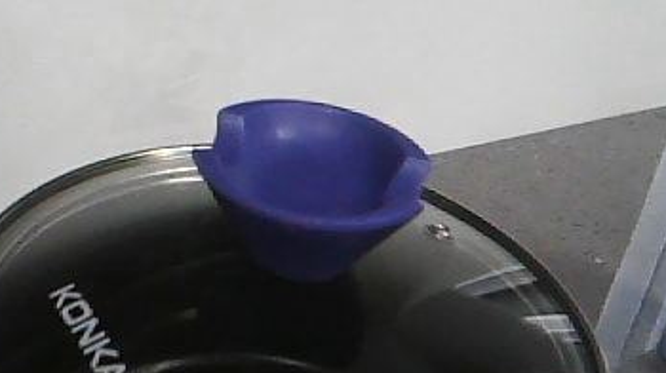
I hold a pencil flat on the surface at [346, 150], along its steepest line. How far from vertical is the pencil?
~47°.
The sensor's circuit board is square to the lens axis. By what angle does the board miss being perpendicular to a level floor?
~30°.
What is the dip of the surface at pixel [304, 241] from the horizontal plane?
~58°.
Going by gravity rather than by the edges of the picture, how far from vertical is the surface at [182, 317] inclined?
~89°.
